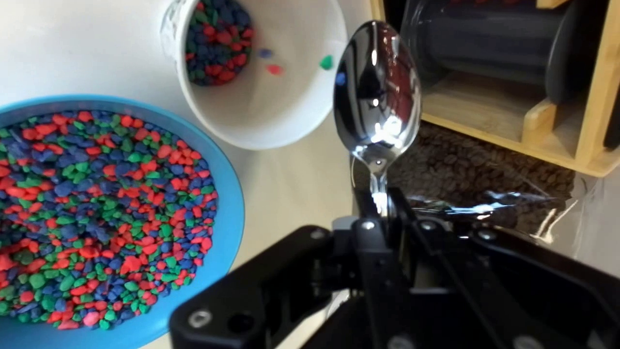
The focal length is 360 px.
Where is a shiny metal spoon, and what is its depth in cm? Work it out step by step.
Pixel: (378, 93)
Opposite edges: (335, 118), (420, 118)
Apparent span = 420 - 335 = 85 px
True span ~ 4.0 cm
Distance = focal length * true span / apparent span = 360 * 4.0 / 85 = 16.9 cm
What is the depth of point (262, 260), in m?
0.10
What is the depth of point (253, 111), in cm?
21.8
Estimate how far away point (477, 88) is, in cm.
32.3
